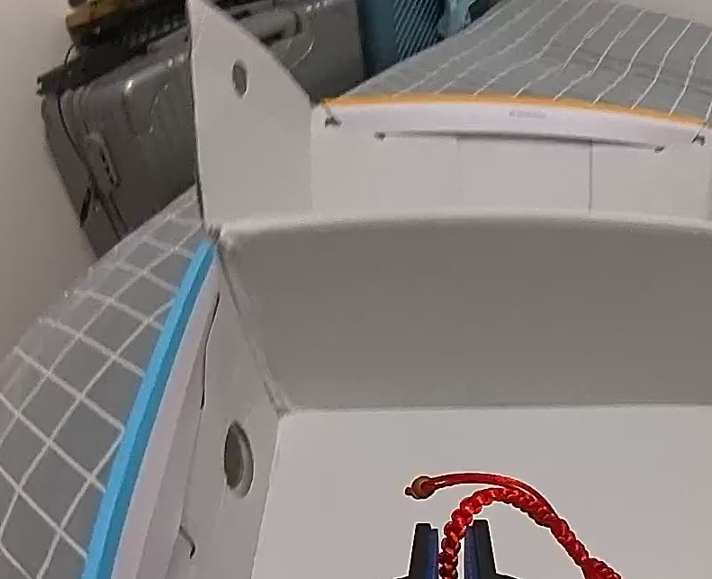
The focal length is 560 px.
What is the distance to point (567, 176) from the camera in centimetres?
42.8

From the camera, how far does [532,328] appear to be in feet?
0.822

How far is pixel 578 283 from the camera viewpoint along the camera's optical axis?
0.230 meters

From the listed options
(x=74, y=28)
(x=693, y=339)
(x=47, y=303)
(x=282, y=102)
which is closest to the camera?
(x=693, y=339)

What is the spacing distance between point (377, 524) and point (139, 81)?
0.554m

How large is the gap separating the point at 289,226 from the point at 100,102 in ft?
1.638

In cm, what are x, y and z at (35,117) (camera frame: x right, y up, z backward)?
(-47.9, 27.8, -70.0)

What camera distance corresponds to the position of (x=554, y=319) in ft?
0.806

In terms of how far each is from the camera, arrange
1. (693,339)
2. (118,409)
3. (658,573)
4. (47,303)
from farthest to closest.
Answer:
1. (47,303)
2. (118,409)
3. (693,339)
4. (658,573)

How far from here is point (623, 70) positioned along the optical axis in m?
0.800

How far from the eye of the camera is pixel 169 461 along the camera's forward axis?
0.171 metres

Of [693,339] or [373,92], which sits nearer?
[693,339]

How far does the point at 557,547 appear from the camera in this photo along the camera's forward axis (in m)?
0.222

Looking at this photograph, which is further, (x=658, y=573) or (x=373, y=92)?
(x=373, y=92)

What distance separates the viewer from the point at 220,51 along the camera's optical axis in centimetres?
26.0

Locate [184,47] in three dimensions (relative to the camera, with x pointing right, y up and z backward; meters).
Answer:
(-0.227, 0.318, -0.644)

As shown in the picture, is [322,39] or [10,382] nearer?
[10,382]

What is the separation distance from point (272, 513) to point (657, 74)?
887 mm

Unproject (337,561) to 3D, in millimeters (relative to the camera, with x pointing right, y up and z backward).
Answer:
(-12, -124, -234)

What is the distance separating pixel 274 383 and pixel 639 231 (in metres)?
0.194

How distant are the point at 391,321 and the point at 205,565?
13.5cm

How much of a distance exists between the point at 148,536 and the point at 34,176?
30.01 inches

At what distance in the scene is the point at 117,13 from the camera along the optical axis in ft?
2.146
